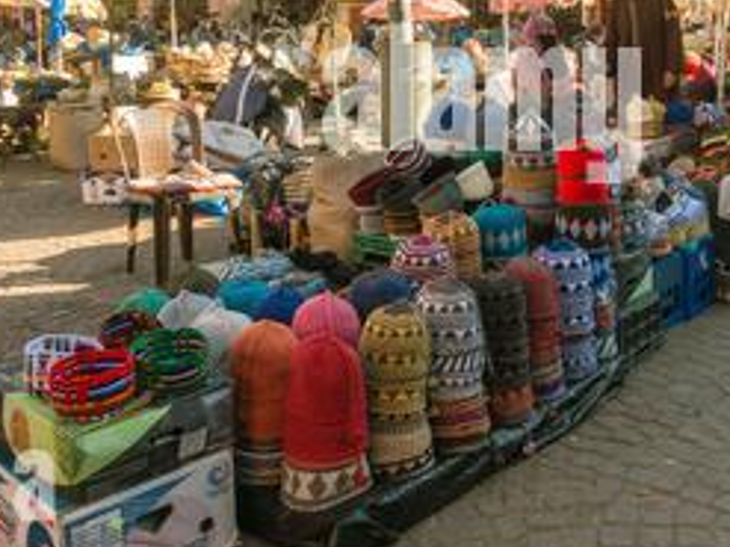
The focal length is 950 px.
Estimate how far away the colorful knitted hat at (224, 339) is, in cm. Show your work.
Opposite edges: (243, 313), (214, 363)
Actual size ≈ 20.0 cm
Apparent size = √((243 − 214)² + (363 − 313)²) = 58 px
Distance = focal length × actual size ÷ apparent size = 950 × 20.0 ÷ 58 = 327.6 cm
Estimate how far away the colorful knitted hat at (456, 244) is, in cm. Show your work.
Opposite edges: (426, 215), (478, 275)
Actual size ≈ 32.8 cm
Apparent size = √((478 − 426)² + (275 − 215)²) = 79 px
Distance = focal length × actual size ÷ apparent size = 950 × 32.8 ÷ 79 = 394.4 cm
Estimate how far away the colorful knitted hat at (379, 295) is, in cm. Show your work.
Opposite edges: (351, 304), (411, 277)
Actual size ≈ 24.4 cm
Apparent size = √((411 − 351)² + (304 − 277)²) = 66 px
Distance = focal length × actual size ÷ apparent size = 950 × 24.4 ÷ 66 = 351.2 cm
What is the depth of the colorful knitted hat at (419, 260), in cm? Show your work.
Opposite edges: (390, 263), (455, 264)
Actual size ≈ 25.5 cm
Apparent size = √((455 − 390)² + (264 − 263)²) = 65 px
Distance = focal length × actual size ÷ apparent size = 950 × 25.5 ÷ 65 = 372.7 cm
